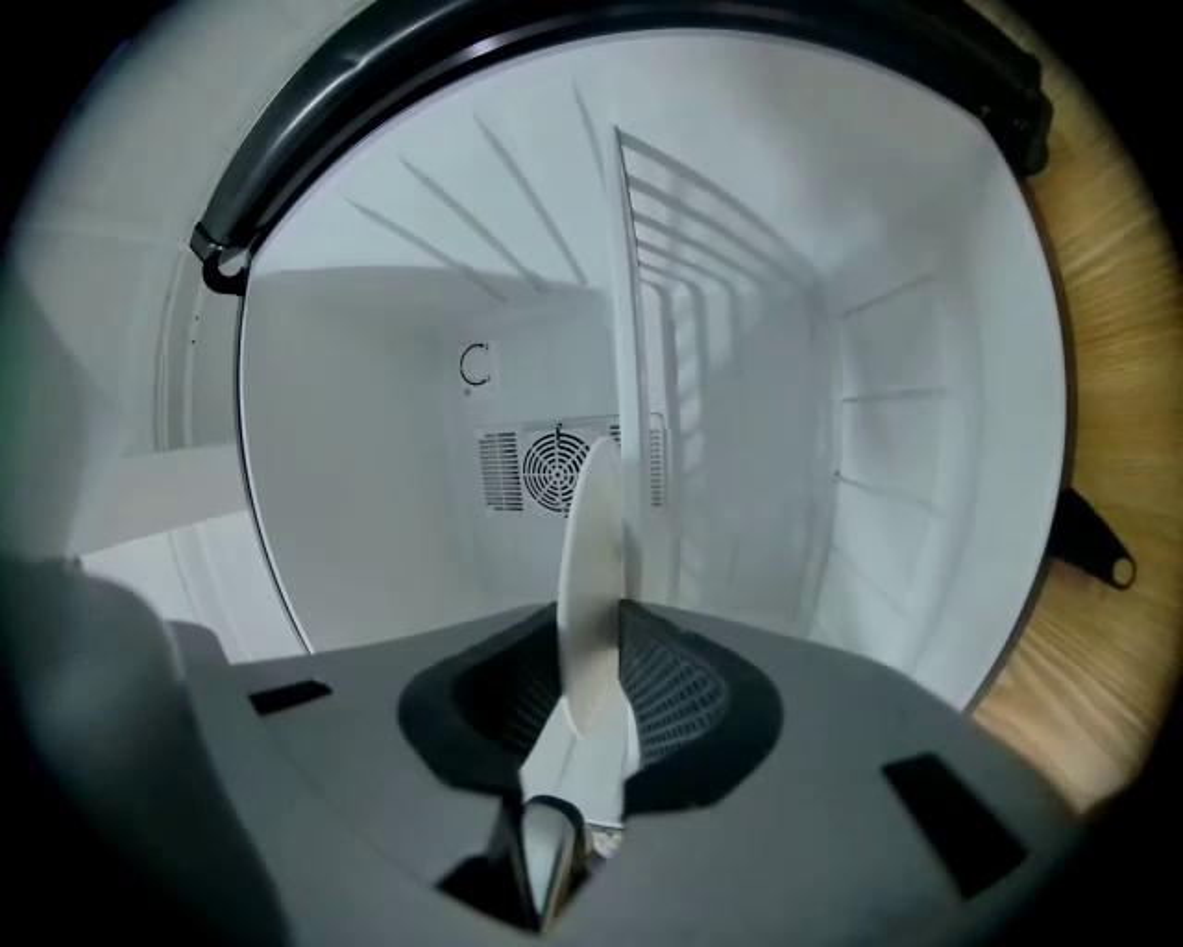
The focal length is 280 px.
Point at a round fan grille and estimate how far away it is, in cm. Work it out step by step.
Location: (551, 461)
Endpoints: (539, 503), (563, 433)
Size in the image = √((563 - 539)² + (503 - 433)²) = 74 px
Real size ≈ 7.6 cm
Depth = focal length · real size / size in the image = 280 · 7.6 / 74 = 28.8 cm
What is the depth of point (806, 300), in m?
0.176
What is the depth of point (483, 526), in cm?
31.0
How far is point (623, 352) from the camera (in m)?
0.100
